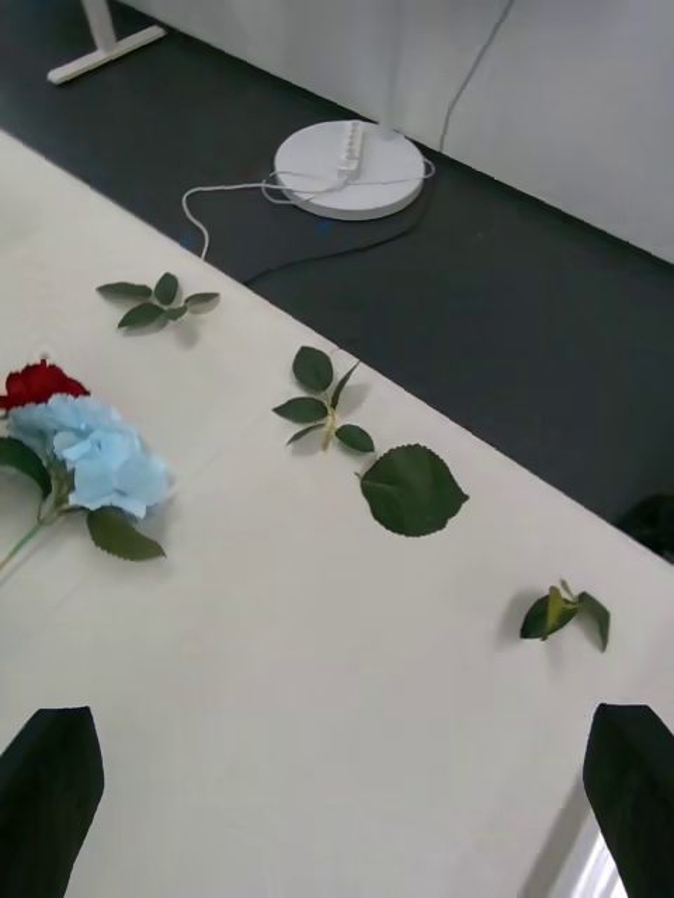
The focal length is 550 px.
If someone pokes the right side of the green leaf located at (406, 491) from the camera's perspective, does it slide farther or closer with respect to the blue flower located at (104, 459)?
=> closer
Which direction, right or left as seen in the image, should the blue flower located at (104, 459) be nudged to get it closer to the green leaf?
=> right
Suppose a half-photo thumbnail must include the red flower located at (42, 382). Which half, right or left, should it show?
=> left
